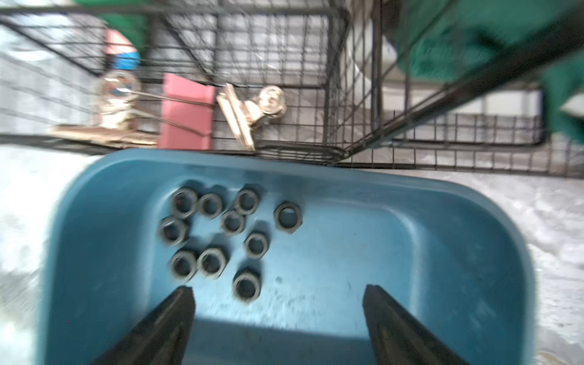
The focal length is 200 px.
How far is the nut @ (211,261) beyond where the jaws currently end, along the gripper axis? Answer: approximately 0.054 m
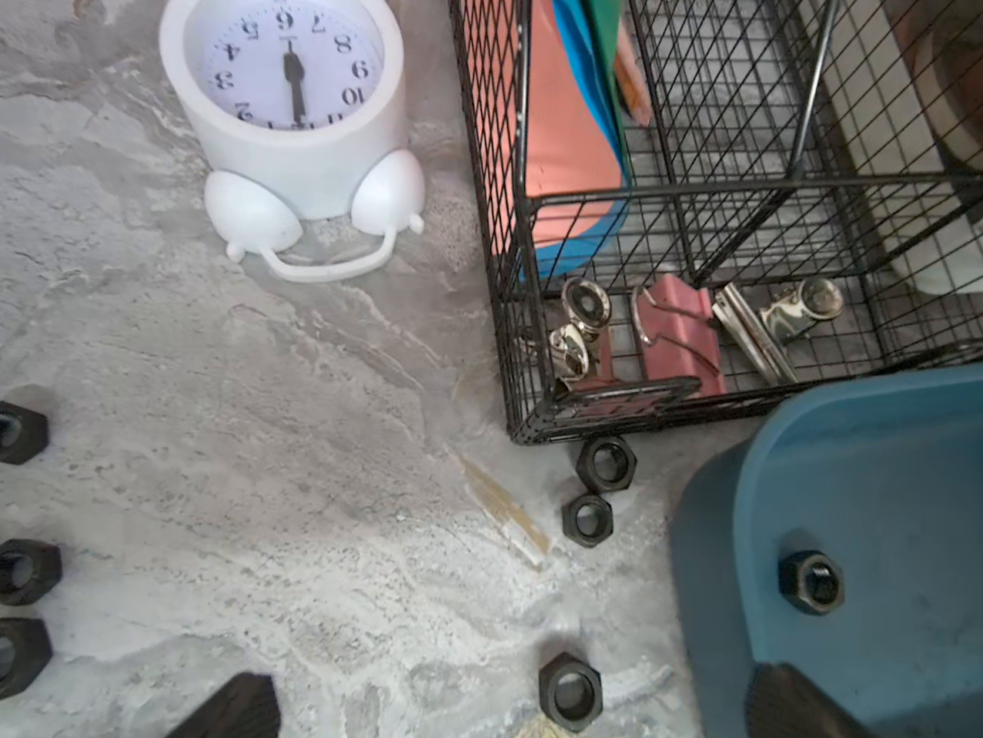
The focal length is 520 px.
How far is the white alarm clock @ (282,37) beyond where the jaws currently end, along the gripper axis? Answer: approximately 0.176 m
